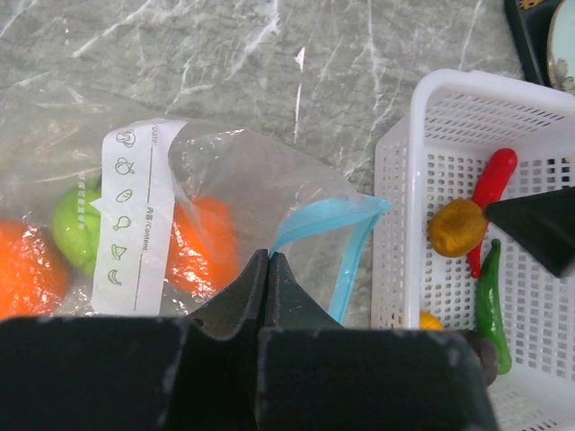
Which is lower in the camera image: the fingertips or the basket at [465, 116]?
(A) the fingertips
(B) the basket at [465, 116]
(A) the fingertips
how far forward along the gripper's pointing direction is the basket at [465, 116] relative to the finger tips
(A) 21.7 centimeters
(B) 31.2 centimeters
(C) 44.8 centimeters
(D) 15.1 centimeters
(A) 21.7 centimeters
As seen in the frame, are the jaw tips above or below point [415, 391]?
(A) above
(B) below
(A) above
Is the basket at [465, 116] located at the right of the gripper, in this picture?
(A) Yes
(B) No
(A) Yes
